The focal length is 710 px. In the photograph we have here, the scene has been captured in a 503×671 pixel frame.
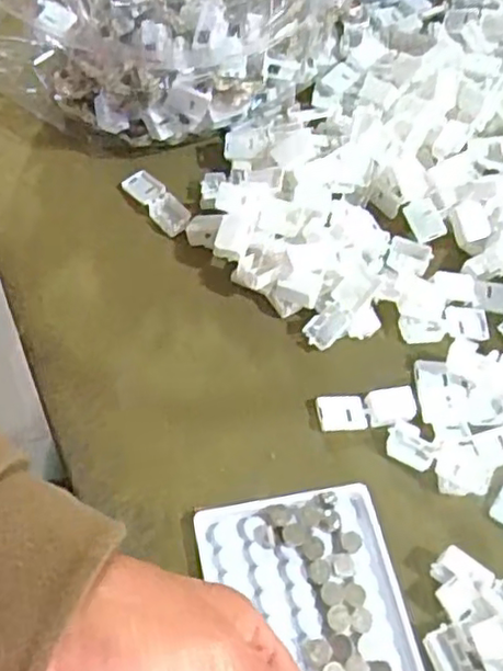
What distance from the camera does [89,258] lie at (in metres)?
0.44

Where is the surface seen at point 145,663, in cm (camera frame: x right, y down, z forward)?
(-3.5, 10.6, 23.7)

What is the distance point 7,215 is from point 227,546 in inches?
9.70

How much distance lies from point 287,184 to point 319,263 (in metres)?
0.07

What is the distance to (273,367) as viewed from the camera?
0.42 m

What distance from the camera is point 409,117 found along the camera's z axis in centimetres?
48.4

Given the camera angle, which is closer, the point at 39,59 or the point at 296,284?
the point at 296,284

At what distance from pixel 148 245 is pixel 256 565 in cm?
20.4

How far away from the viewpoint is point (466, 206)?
459 millimetres

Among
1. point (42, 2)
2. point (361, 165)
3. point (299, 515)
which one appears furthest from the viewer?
point (361, 165)

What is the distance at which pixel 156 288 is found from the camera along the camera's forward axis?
0.43 meters

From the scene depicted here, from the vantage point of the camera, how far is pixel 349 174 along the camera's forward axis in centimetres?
47.2

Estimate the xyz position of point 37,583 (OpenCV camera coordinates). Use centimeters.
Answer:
(-7.1, 8.2, 23.8)

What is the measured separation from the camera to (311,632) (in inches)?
13.83

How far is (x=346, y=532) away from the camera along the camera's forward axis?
1.222ft

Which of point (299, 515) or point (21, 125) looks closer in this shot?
point (299, 515)

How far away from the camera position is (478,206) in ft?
1.51

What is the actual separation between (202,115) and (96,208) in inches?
3.61

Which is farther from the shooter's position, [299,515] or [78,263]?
[78,263]

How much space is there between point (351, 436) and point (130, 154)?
0.783 ft

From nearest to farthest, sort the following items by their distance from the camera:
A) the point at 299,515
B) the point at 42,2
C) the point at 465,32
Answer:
the point at 299,515 < the point at 42,2 < the point at 465,32

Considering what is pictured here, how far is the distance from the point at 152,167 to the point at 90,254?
84mm

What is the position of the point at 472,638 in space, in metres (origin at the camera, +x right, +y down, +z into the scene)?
(0.104, 0.142, 0.354)
